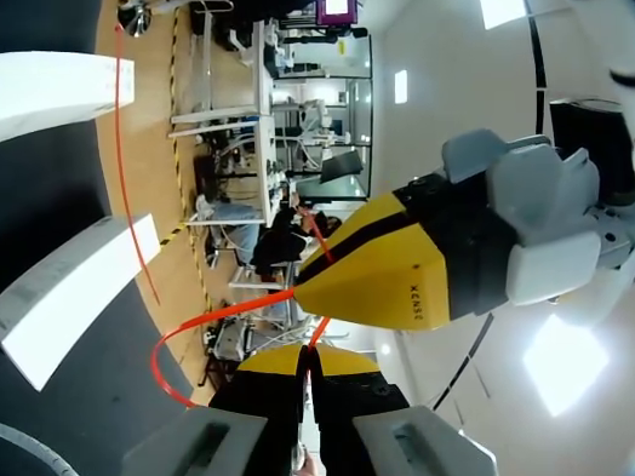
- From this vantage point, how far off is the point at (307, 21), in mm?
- It's about 2050 mm away.
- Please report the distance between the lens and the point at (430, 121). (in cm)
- It's roughly 300.7 cm from the lens.
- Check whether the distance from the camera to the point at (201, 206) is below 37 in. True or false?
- False.
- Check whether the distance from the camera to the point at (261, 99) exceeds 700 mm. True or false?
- True.
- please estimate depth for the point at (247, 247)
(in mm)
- The depth is 2203 mm.
